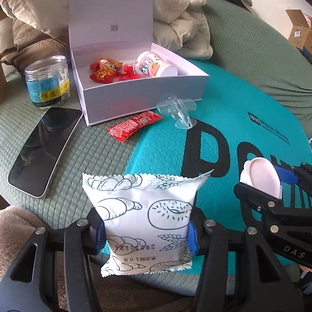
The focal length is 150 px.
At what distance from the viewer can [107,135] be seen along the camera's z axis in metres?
0.19

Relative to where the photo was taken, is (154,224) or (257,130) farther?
(257,130)

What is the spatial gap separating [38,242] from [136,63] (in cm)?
33.3

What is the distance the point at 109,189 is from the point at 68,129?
0.14 metres

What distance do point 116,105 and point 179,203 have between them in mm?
158

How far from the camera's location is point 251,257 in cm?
4.7

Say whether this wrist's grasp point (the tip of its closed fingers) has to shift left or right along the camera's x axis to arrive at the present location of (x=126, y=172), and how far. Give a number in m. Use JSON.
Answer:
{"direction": "left", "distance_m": 0.026}

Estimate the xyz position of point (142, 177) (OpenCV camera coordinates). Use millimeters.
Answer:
(-8, 14, 94)

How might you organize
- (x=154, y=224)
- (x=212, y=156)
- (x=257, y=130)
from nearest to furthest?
(x=154, y=224), (x=212, y=156), (x=257, y=130)

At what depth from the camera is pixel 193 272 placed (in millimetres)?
115

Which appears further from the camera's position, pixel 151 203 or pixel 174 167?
pixel 174 167

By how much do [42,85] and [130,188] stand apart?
21.0 centimetres

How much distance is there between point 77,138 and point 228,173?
217 mm

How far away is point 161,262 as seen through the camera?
0.08 m

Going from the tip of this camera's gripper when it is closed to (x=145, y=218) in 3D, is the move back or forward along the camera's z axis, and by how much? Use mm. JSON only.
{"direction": "back", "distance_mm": 52}

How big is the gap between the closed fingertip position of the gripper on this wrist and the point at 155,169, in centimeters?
4.7

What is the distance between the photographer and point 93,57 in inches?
10.96

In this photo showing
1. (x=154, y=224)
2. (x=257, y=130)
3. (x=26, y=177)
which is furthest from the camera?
(x=257, y=130)

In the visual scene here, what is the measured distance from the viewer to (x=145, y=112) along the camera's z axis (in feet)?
0.74

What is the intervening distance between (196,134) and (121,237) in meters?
0.19

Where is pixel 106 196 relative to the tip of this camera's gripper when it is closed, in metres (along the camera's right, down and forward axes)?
(-0.021, -0.008, -0.047)

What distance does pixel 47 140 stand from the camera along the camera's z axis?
6.29 inches

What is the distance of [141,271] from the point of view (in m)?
0.08

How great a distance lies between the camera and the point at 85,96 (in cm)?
15.3

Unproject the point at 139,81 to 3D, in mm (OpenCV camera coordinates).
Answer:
(-21, -98, 176)

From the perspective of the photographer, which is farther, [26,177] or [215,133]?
[215,133]

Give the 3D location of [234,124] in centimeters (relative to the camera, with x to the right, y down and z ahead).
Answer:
(16.2, -6.3, 26.7)
